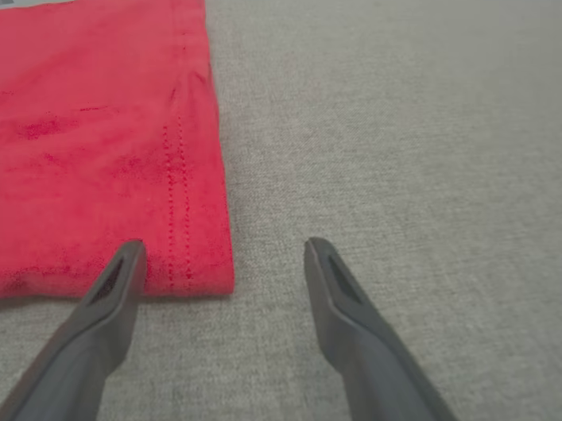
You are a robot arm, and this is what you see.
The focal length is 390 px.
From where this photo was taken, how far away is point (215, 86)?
approximately 17.8 centimeters
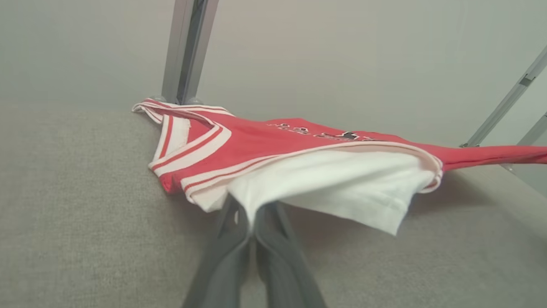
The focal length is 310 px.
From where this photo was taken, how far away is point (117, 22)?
approximately 48.3 centimeters
